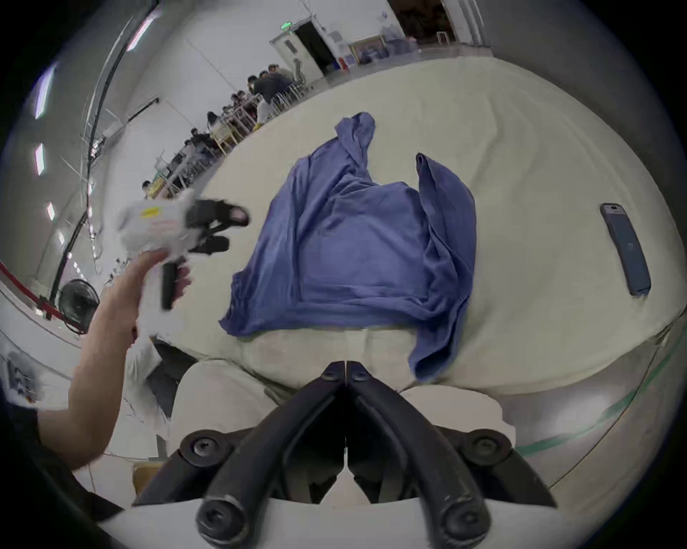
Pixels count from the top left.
Taking depth into account, the surface at (352, 215) and the surface at (384, 351) are 22.4cm apart.
Of the two, the surface at (182, 164) and the surface at (449, 296), the farther is the surface at (182, 164).
Relative to the camera, the surface at (352, 215) sits at a depth of 33.9cm.
The segment joining the surface at (361, 276) and the surface at (231, 156) has a length of 146.0cm.
The surface at (384, 351) sits 23.3cm from the camera.
